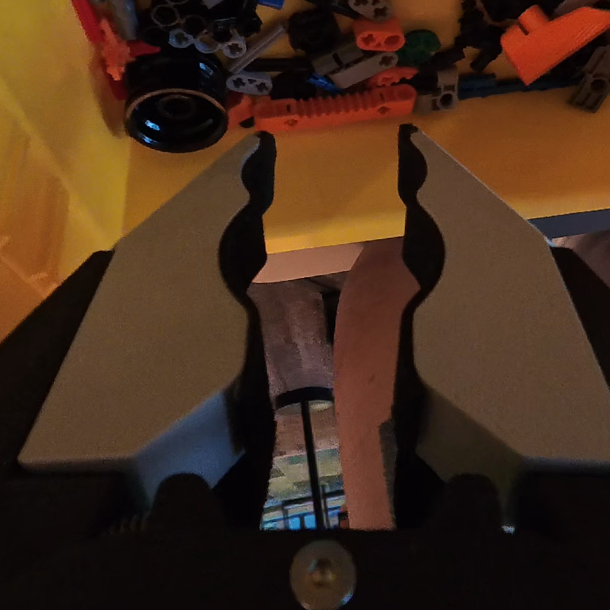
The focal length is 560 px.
Compute the depth of the orange toothed rack at column 334, row 108 in camera coordinates. Answer: 178 millimetres.
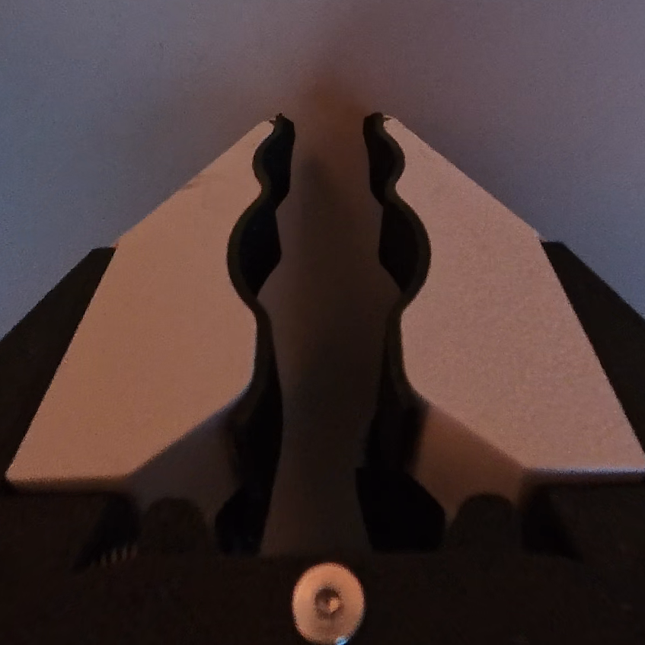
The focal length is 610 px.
Compute the depth of the spot at pixel column 85, row 183 in camera coordinates. Answer: 176 millimetres.
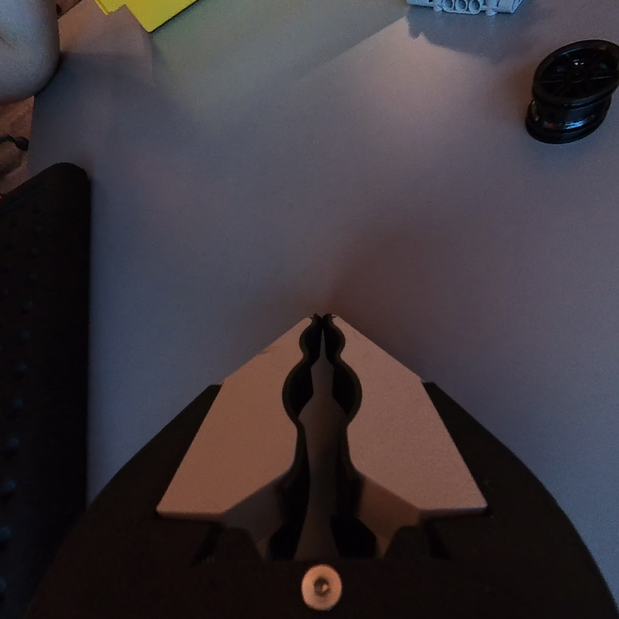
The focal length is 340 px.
Compute the depth of the black wheel at column 575, row 90 in camera coordinates. Answer: 141 millimetres.
